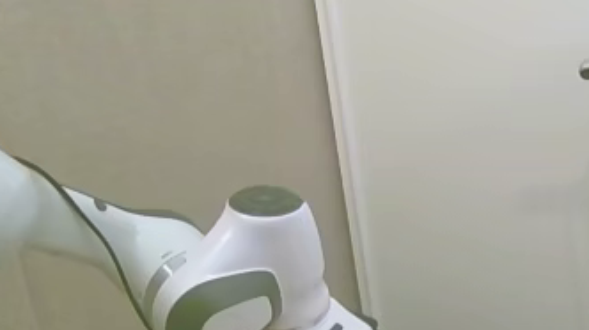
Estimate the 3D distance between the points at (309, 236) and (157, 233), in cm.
15.0
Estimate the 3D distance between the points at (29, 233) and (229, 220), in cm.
17.5
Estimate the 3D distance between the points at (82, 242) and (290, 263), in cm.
18.8
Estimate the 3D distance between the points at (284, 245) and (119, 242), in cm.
16.1
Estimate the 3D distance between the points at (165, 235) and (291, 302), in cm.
13.7
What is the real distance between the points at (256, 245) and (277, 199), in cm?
5.0
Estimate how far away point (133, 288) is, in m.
0.658
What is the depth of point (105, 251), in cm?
65.5
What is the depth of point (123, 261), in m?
0.669
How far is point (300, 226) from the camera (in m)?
0.650
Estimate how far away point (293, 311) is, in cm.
69.0
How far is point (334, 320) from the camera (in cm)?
72.6
